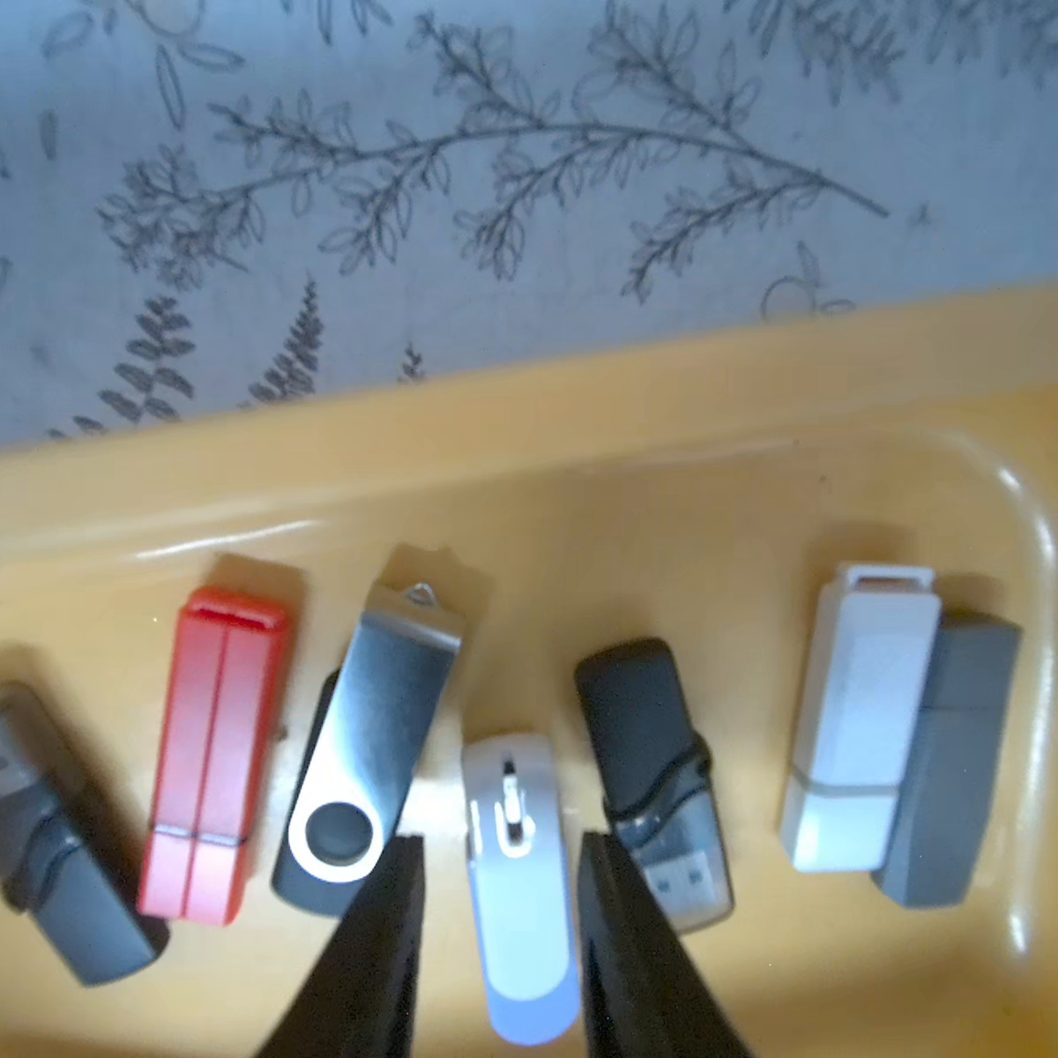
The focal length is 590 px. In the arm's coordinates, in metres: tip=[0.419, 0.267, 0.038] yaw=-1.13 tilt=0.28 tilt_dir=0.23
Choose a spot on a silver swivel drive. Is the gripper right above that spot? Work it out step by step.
Silver swivel drive: at (374, 733)
Going straight down, the gripper lands at: (502, 834)
Gap right in the image: about -0.021 m
Gap up in the image: about 0.018 m
Image right, in the arm's axes = (cos(yaw), sin(yaw)) = (cos(-1.13), sin(-1.13)) = (0.427, -0.904)
Image up, in the arm's axes = (-sin(yaw), cos(yaw)) = (0.904, 0.427)
Move = gap right * image right + gap up * image up = -0.021 * (0.427, -0.904) + 0.018 * (0.904, 0.427) = (0.007, 0.027) m
New position = tip + move = (0.419, 0.267) + (0.007, 0.027) = (0.426, 0.294) m
Distance to move = sqrt(0.007^2 + 0.027^2) = 0.028 m
Lined up (within 0.02 m)? 0.028 >= 0.02, so no
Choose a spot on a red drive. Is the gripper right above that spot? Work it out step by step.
Red drive: at (215, 760)
Going straight down, the gripper lands at: (502, 834)
Gap right in the image: about -0.048 m
Gap up in the image: about 0.013 m
Image right, in the arm's axes = (cos(yaw), sin(yaw)) = (cos(-1.13), sin(-1.13)) = (0.427, -0.904)
Image up, in the arm's axes = (-sin(yaw), cos(yaw)) = (0.904, 0.427)
Move = gap right * image right + gap up * image up = -0.048 * (0.427, -0.904) + 0.013 * (0.904, 0.427) = (-0.009, 0.049) m
New position = tip + move = (0.419, 0.267) + (-0.009, 0.049) = (0.410, 0.316) m
Distance to move = sqrt((-0.009)^2 + 0.049^2) = 0.050 m
Lined up (within 0.02 m)? 0.050 >= 0.02, so no
